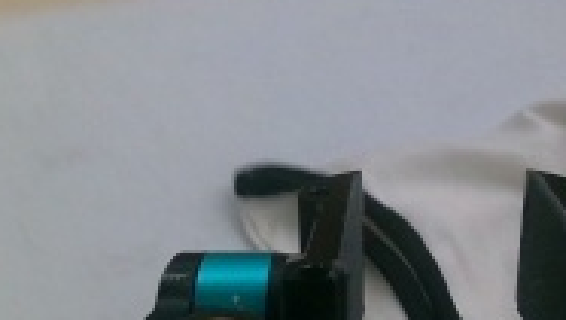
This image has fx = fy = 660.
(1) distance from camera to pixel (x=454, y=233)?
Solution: about 24.7 cm
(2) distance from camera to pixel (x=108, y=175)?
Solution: about 25.4 cm
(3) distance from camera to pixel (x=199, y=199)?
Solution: about 24.9 cm
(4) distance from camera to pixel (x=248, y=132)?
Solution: about 27.9 cm
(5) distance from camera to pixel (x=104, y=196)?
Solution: about 24.7 cm
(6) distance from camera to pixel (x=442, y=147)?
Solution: about 27.6 cm
